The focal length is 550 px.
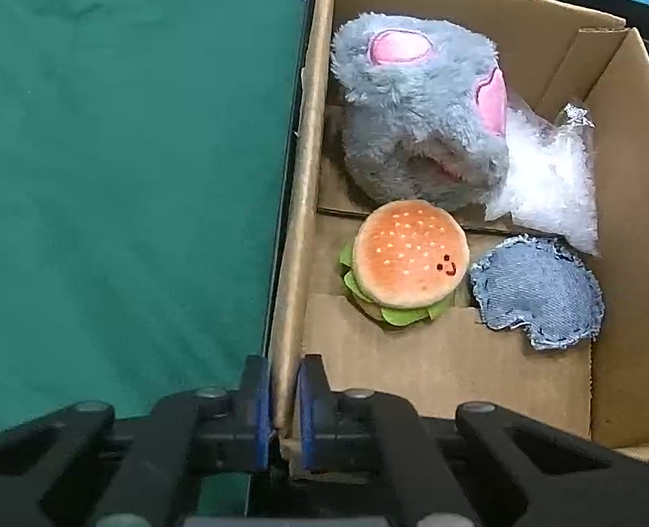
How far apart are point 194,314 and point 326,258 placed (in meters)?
0.068

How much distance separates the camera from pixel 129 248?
26.8 cm

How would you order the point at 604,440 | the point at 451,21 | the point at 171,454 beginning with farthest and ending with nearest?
the point at 451,21 > the point at 604,440 > the point at 171,454

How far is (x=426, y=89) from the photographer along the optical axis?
20.3 centimetres

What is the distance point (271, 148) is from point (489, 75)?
13.2cm

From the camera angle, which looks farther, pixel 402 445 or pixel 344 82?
pixel 344 82

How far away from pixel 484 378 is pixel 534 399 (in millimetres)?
27

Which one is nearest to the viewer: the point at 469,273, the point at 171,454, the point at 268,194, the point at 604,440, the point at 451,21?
the point at 171,454

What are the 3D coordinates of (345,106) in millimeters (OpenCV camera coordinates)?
(9, -66, 224)

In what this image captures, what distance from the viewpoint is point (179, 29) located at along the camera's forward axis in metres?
0.332

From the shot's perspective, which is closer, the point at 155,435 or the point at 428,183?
the point at 155,435

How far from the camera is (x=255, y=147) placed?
0.981 feet

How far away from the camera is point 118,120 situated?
11.77 inches

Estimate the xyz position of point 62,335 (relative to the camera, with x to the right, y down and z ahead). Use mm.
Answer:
(-127, 37, 246)

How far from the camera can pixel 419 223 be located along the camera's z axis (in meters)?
0.236

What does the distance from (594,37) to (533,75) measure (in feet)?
0.128

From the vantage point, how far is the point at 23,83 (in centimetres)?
30.5

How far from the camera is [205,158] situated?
29.3 centimetres

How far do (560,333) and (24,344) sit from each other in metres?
0.255

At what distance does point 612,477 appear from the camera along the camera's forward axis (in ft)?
0.222

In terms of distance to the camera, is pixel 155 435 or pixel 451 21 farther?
pixel 451 21

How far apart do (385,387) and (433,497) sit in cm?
16.4

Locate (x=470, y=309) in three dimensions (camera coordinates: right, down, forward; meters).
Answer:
(0.067, 0.021, 0.248)
